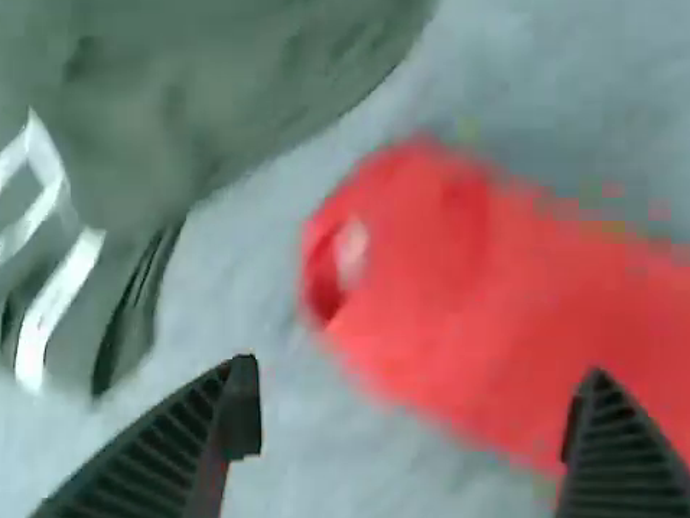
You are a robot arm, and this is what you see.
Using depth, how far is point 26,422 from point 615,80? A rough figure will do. The distance is about 265mm.
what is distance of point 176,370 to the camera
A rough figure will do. Close to 254mm.
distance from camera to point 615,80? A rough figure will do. It's about 256mm away.
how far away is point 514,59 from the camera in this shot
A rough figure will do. It's about 253mm away.
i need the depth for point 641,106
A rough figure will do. The camera is 257mm from point 641,106.
